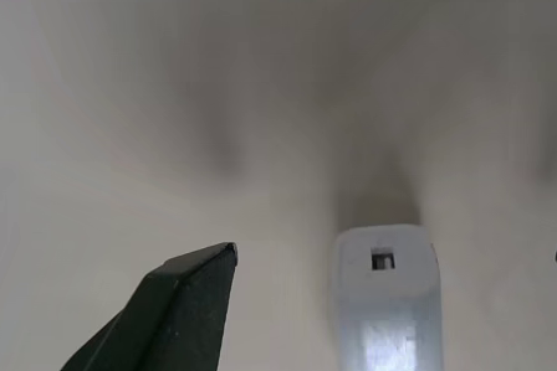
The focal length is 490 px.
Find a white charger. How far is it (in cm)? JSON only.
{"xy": [384, 359], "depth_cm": 10.2}
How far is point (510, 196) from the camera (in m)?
0.12
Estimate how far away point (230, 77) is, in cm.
11.4
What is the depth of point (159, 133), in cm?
11.9
